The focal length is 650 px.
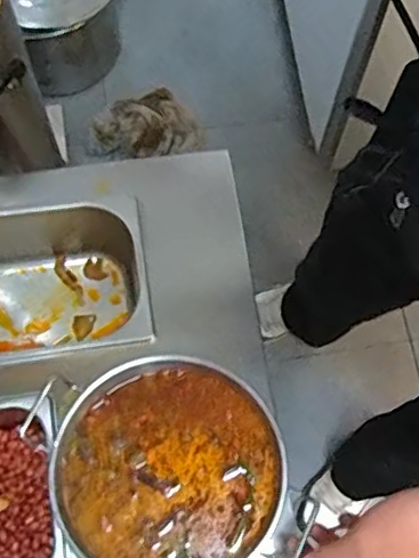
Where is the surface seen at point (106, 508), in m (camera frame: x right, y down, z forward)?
(-0.084, 0.187, 0.518)

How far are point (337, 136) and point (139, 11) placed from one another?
0.656 m

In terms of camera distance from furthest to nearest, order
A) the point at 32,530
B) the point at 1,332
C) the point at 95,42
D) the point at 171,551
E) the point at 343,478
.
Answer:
1. the point at 95,42
2. the point at 343,478
3. the point at 1,332
4. the point at 32,530
5. the point at 171,551

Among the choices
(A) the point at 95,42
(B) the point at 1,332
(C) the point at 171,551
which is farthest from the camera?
(A) the point at 95,42

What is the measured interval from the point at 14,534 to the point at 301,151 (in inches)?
46.04

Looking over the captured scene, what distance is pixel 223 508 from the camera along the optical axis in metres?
0.520

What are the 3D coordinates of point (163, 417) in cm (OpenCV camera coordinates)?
(-3.9, 11.8, 54.8)

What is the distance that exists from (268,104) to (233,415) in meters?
1.203

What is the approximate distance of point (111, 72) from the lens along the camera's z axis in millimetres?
1625

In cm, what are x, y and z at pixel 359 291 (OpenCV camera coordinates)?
(22.2, 2.0, 97.2)

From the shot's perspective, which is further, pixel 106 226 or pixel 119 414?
pixel 106 226

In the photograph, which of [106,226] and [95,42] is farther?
[95,42]

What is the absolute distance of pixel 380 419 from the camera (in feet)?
4.225

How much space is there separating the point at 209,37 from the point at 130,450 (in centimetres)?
134.0

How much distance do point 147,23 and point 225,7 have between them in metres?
0.198

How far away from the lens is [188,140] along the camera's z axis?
1.566m

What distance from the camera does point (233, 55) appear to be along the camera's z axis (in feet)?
5.413

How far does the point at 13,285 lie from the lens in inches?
28.77

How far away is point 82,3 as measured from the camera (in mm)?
1425

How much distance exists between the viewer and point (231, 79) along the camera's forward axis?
1636mm

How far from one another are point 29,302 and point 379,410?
0.834 metres

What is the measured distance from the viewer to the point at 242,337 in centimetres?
119.9

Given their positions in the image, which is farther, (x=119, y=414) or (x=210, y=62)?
(x=210, y=62)
